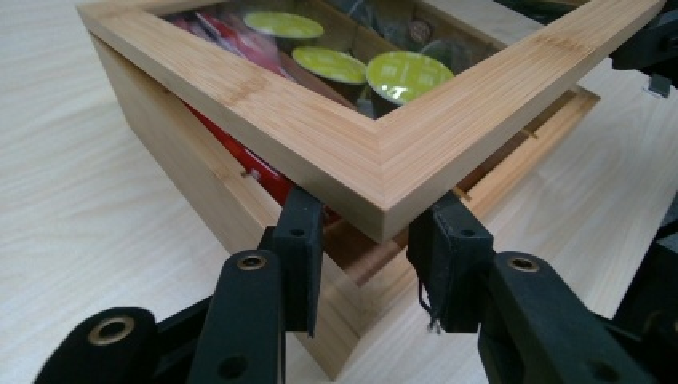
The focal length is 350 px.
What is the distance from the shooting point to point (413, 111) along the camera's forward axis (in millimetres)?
96

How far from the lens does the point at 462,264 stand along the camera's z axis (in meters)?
0.073

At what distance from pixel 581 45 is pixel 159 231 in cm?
23.8

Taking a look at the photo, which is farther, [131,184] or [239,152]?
[131,184]

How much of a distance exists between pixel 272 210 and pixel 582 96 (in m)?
0.216

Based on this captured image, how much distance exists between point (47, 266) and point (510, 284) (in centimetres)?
22.7

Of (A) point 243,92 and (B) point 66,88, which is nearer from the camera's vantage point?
(A) point 243,92

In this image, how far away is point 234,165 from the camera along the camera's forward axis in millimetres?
149

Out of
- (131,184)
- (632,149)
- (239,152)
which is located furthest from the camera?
(632,149)

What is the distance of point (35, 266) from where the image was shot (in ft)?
0.609

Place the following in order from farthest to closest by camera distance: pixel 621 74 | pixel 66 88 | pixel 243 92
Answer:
1. pixel 621 74
2. pixel 66 88
3. pixel 243 92

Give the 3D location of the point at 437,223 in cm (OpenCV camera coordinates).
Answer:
(2.3, 0.7, 8.0)

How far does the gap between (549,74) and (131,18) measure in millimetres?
195

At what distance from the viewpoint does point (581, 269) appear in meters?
0.228

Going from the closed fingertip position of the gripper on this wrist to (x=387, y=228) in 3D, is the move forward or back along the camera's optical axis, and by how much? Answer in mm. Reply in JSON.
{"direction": "back", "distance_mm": 36}

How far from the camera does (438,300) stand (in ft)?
0.260

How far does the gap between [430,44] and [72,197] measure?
0.871 feet

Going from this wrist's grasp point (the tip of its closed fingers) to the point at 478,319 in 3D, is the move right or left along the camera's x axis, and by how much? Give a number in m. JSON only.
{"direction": "right", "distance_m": 0.021}

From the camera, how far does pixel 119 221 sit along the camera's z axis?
0.209 metres

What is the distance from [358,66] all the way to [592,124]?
0.863ft

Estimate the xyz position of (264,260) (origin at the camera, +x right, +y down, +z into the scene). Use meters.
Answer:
(-0.015, 0.014, 0.070)

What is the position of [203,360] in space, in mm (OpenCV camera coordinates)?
(-19, 24, 48)

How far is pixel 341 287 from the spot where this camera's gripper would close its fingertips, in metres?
0.030

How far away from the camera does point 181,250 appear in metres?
0.202

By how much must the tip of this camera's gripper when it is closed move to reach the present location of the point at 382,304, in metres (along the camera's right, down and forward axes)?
(0.005, 0.033, 0.007)

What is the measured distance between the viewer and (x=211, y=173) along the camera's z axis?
5.86 inches

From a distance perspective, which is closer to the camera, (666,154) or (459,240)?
(459,240)
